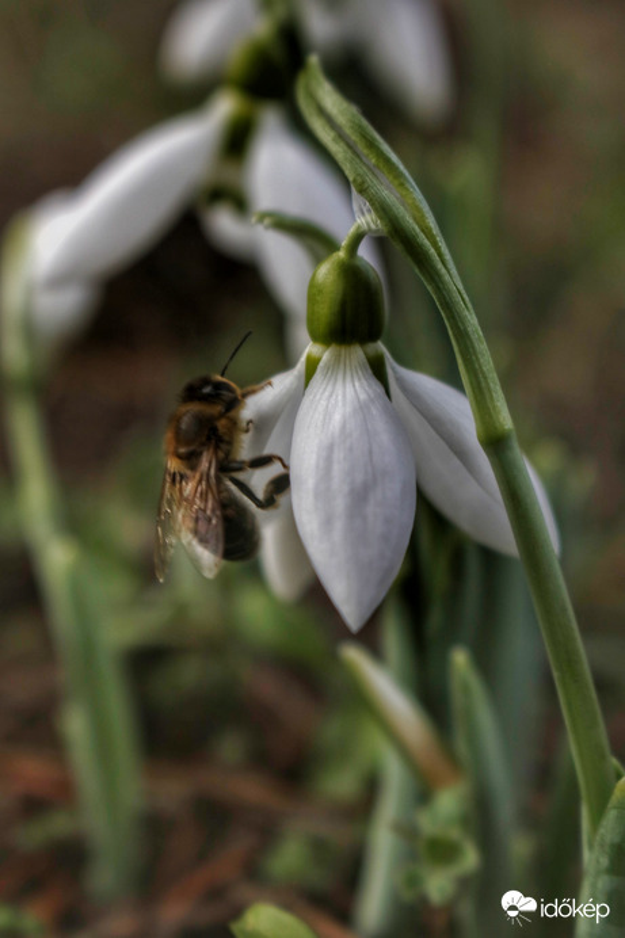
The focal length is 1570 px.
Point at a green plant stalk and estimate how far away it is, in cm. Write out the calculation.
Position in the image: (483, 401)
Opposite edges: (315, 60), (602, 813)
Span in the image = sqrt((602 - 315)**2 + (813 - 60)**2) = 806 px
Physical span ~ 5.4 cm
Depth = focal length * physical span / span in the image = 1570 * 5.4 / 806 = 10.5 cm
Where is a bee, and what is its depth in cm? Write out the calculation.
Position in the image: (212, 476)
Opposite edges: (204, 574), (247, 335)
Span in the image = sqrt((247 - 204)**2 + (574 - 335)**2) = 243 px
Physical span ~ 1.9 cm
Depth = focal length * physical span / span in the image = 1570 * 1.9 / 243 = 12.3 cm
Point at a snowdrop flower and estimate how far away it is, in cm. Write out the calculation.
Position in the image: (368, 452)
Opposite edges: (332, 256), (378, 603)
Span in the image = sqrt((378 - 332)**2 + (603 - 256)**2) = 350 px
Physical span ~ 2.4 cm
Depth = focal length * physical span / span in the image = 1570 * 2.4 / 350 = 10.8 cm
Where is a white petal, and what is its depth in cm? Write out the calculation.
Position in the image: (353, 484)
Opposite edges: (342, 349), (361, 625)
Span in the image = sqrt((361 - 342)**2 + (625 - 349)**2) = 277 px
Physical span ~ 1.9 cm
Depth = focal length * physical span / span in the image = 1570 * 1.9 / 277 = 10.8 cm
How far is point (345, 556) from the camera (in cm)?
10.3
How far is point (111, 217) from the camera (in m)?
0.157
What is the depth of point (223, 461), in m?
0.124
